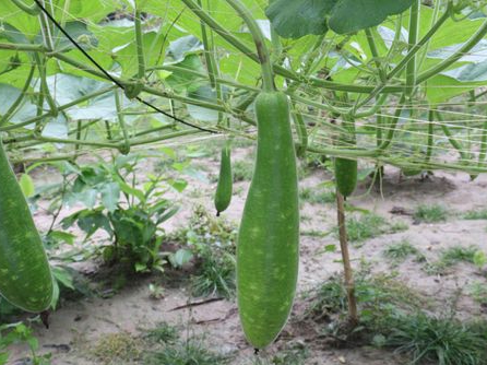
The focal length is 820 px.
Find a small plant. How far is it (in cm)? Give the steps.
Position in the image: (123, 210)
Opposite edges: (88, 166), (165, 262)
Span in the image = sqrt((165 - 88)^2 + (262 - 166)^2) = 123 px
Actual span ≈ 45.0 cm
Depth = focal length * actual span / span in the image = 820 * 45.0 / 123 = 300.0 cm
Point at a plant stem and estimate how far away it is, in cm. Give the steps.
Position in the image: (346, 262)
Opposite edges: (337, 191), (354, 326)
Span in the image = sqrt((354 - 337)^2 + (326 - 191)^2) = 136 px
Actual span ≈ 39.0 cm
Depth = focal length * actual span / span in the image = 820 * 39.0 / 136 = 235.1 cm
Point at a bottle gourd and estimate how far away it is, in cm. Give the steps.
Position in the image: (270, 226)
Opposite edges: (261, 346), (276, 93)
Span in the image = sqrt((276 - 261)^2 + (346 - 93)^2) = 253 px
Actual span ≈ 37.0 cm
Depth = focal length * actual span / span in the image = 820 * 37.0 / 253 = 119.9 cm
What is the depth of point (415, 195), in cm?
390.0
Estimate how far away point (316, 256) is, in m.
3.162
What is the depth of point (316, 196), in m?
3.970
